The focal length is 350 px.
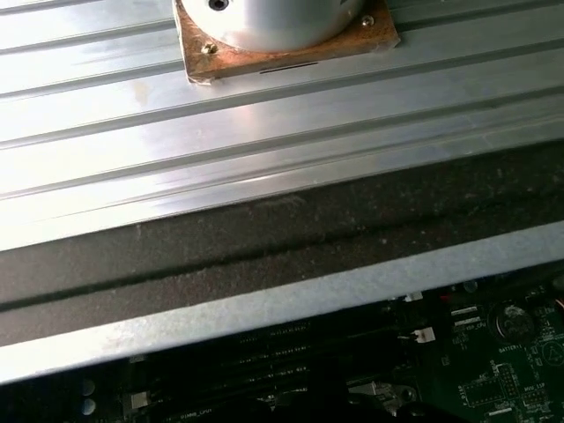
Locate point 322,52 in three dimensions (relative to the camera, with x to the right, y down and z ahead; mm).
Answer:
(29, -120, 255)

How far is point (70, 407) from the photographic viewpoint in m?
0.177

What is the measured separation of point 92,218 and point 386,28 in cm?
25.1

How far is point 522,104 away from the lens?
0.253m

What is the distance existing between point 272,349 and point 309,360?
2.1 cm

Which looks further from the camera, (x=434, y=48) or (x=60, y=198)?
(x=434, y=48)

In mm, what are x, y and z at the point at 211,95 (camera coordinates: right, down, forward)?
(-52, -88, 255)

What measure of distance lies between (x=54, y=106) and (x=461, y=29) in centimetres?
31.5

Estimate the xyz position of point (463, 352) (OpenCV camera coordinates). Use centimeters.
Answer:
(9.8, 7.5, 18.8)

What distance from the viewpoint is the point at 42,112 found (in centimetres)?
25.2

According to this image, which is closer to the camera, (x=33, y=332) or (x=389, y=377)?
(x=33, y=332)

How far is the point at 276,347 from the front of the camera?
18.7 centimetres

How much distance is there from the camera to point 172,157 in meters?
0.243

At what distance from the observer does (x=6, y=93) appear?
0.256m

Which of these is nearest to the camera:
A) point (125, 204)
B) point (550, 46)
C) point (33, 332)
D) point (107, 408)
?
point (33, 332)

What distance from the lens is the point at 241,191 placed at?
0.237 m

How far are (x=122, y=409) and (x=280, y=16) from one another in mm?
251

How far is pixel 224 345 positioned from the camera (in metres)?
0.186

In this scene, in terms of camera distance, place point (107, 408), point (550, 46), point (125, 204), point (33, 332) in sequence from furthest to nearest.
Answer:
point (550, 46), point (125, 204), point (107, 408), point (33, 332)

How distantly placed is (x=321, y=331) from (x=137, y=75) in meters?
0.225

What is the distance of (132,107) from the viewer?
0.253 meters

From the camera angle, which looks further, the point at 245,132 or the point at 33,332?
the point at 245,132

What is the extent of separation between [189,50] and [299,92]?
0.086m
